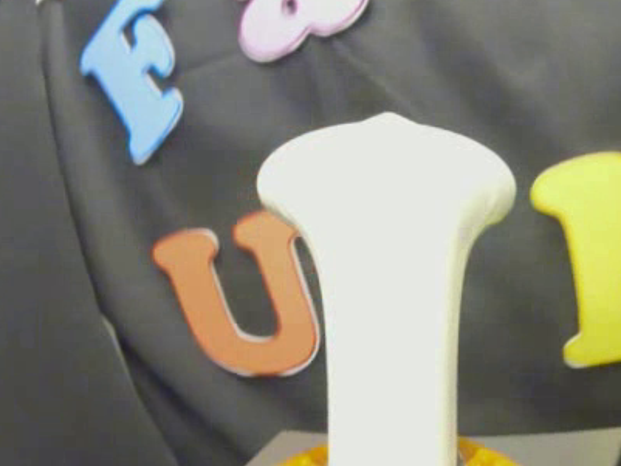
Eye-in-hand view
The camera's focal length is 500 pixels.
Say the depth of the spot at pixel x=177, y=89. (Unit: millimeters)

742 millimeters

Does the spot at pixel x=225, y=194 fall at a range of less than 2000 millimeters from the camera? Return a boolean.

True

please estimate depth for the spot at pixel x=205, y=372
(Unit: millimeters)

845 millimeters

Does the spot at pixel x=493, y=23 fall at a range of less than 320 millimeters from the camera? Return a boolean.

False

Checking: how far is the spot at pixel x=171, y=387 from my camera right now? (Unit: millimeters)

847 millimeters

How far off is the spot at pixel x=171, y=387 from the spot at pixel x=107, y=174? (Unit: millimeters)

444 millimeters

